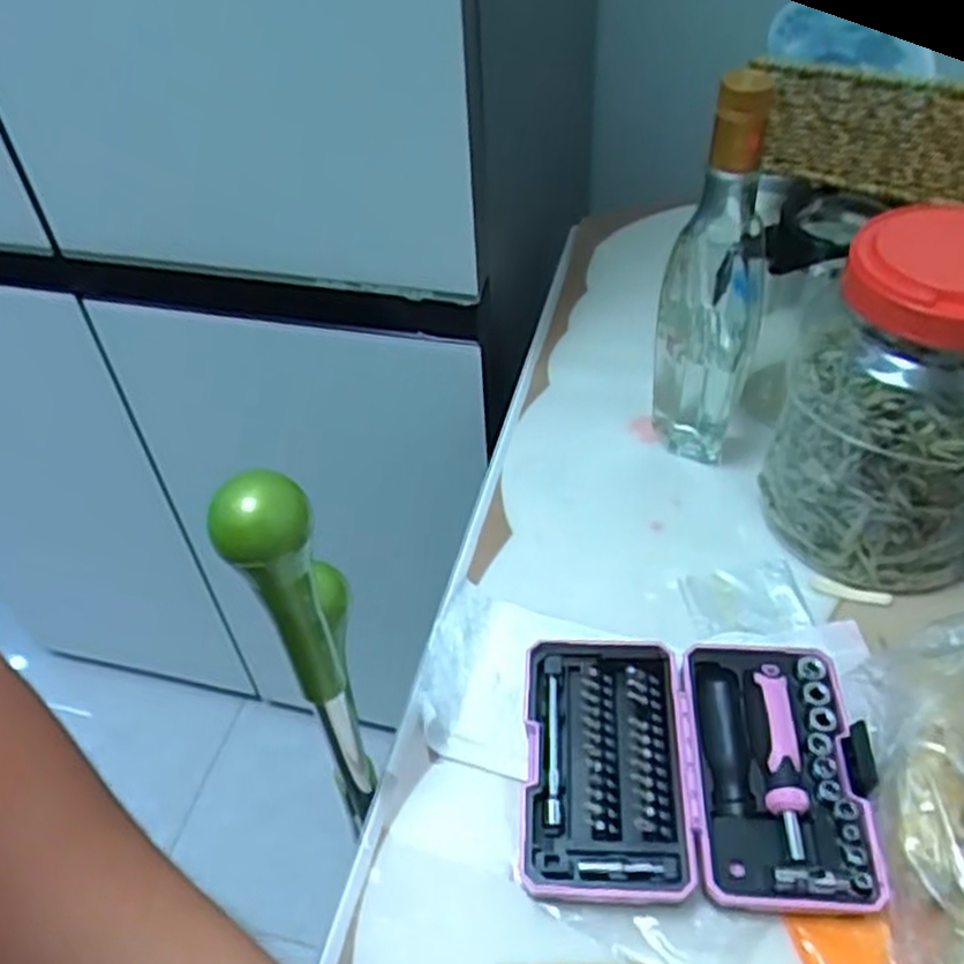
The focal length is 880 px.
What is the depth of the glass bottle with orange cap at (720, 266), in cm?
61.3
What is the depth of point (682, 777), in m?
0.484
